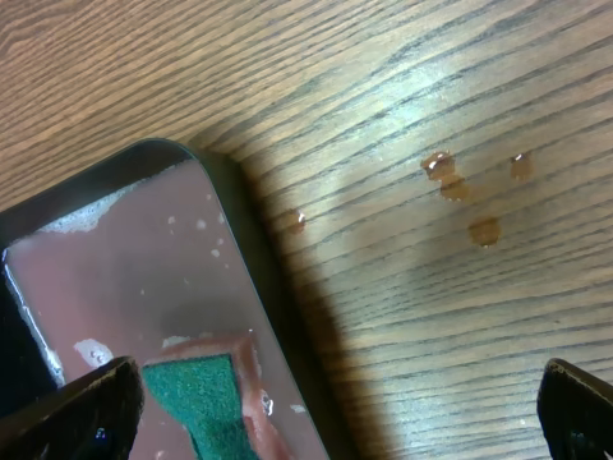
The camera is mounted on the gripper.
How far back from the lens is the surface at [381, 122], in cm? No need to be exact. 18 cm
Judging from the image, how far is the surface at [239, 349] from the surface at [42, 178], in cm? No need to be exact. 15 cm
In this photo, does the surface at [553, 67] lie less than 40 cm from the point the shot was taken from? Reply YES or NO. YES
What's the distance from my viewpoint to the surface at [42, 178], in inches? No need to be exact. 10 in
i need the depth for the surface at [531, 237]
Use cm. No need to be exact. 17 cm
